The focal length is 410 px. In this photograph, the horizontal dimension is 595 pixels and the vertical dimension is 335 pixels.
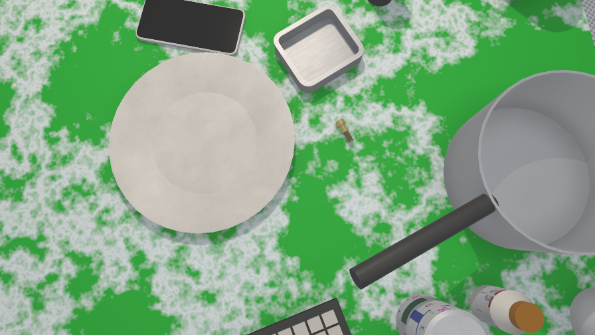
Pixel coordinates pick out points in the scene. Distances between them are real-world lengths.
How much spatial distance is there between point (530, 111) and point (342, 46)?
0.27 metres

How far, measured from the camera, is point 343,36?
57.7 centimetres

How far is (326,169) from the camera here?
54.7cm

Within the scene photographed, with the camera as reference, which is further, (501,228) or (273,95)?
(273,95)

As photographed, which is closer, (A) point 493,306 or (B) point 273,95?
(A) point 493,306

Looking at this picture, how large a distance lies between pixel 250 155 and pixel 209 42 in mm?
173

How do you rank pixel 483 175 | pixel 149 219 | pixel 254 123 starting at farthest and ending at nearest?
pixel 254 123, pixel 149 219, pixel 483 175

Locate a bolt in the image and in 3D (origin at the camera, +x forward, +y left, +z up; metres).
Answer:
(344, 129), at (0.546, -0.063, 0.050)

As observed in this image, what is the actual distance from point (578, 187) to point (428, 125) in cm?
20.9

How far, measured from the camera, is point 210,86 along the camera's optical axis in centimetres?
56.2

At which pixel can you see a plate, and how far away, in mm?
(201,142), 551 mm

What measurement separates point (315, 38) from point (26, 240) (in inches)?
18.63

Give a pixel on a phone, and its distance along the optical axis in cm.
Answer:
(191, 25), 57.7 cm

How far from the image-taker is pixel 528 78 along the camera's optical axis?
0.45m

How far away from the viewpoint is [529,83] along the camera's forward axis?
0.47m

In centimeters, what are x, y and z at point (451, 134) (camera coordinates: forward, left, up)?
(55.4, -21.0, 4.5)

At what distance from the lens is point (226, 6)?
23.27 inches

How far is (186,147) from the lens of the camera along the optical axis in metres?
0.55

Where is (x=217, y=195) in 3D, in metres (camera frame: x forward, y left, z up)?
(0.536, 0.105, -0.037)

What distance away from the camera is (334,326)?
49.8 centimetres

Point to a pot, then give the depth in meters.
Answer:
(518, 172), 0.540 meters
